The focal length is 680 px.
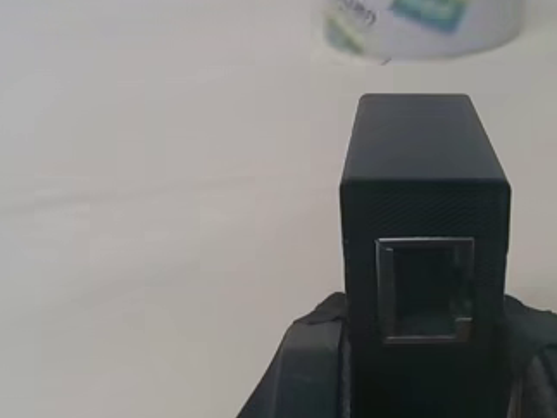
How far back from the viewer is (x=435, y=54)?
1.012ft

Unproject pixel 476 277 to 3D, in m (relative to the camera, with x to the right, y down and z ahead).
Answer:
(0.023, 0.008, 0.078)

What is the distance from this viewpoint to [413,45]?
0.309 metres

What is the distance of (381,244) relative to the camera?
0.259 feet

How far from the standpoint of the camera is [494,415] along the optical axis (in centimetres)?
8.1

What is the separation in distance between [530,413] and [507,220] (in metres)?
0.022

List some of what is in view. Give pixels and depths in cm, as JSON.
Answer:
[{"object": "small black box", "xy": [421, 275], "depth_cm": 7.9}]

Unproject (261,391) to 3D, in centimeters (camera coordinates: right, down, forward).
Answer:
(-0.2, 1.9, 7.1)

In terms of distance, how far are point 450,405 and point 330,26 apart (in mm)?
274

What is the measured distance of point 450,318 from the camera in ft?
0.259

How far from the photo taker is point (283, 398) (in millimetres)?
69

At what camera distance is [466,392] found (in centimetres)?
8.1

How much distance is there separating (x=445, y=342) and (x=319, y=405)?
0.067 feet

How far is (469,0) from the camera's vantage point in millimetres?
299

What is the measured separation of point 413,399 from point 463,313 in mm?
13
